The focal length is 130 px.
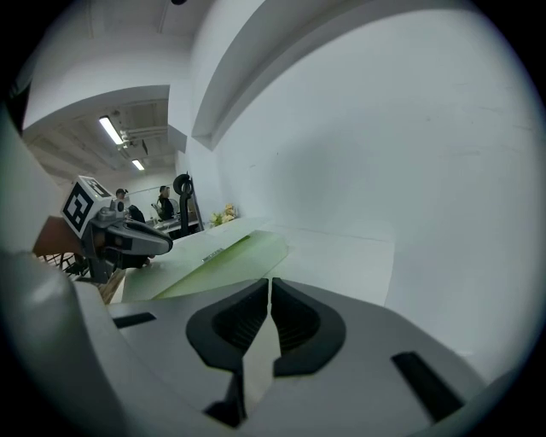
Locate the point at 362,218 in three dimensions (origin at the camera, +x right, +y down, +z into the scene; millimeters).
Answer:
(221, 7, 284)

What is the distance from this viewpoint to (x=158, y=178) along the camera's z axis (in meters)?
4.306

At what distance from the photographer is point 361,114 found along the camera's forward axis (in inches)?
8.29

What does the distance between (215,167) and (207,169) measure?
0.065m

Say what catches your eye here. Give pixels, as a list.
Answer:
- folder (228, 261)

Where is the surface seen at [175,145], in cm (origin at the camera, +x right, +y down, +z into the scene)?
(-98.5, -71.0, 100.7)

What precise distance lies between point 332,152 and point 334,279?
296 millimetres

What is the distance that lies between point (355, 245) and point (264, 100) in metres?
0.593

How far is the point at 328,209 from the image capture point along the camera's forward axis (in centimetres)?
35.1

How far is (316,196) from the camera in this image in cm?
36.9

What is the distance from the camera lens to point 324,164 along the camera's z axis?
322mm

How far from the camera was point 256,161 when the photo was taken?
1.795ft

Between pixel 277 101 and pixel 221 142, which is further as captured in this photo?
pixel 221 142

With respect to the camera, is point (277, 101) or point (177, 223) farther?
point (177, 223)

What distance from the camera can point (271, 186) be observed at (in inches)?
20.17

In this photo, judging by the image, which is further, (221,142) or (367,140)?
(221,142)

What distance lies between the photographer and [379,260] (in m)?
0.202

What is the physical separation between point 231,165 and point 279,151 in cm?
42.1
